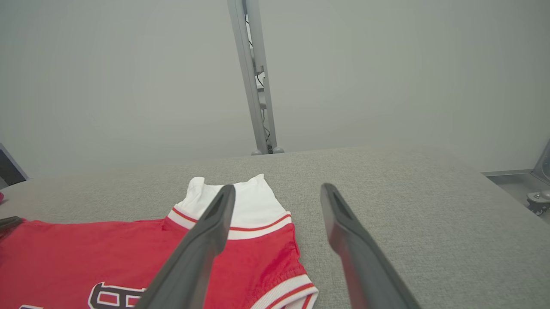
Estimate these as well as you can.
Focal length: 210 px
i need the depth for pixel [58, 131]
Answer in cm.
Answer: 70.5 cm from the camera.
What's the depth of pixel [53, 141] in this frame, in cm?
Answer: Around 72.4 cm.
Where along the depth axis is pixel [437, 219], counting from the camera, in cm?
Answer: Pixel [437, 219] sits about 22.9 cm away.
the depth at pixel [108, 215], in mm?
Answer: 294 mm, roughly.
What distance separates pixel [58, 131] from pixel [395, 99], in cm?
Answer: Around 110.6 cm, point to point.
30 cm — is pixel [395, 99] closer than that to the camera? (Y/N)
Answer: N
